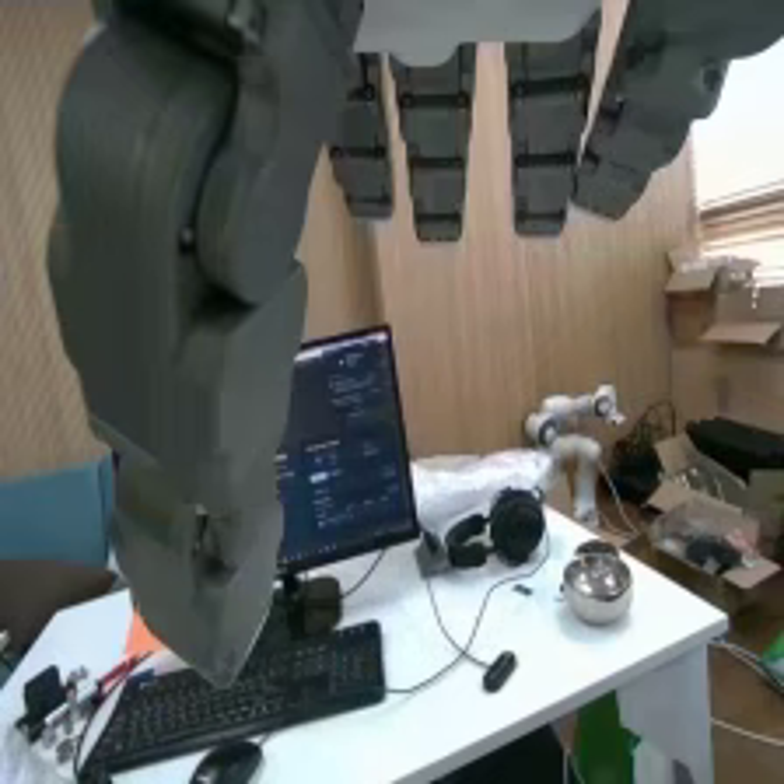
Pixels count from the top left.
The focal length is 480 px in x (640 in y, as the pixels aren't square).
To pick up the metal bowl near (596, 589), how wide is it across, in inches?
About 4.1 in across.
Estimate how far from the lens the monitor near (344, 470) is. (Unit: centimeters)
93.4 cm.
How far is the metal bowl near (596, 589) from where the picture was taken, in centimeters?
About 78.1 cm.
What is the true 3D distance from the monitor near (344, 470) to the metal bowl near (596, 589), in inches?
18.6 in
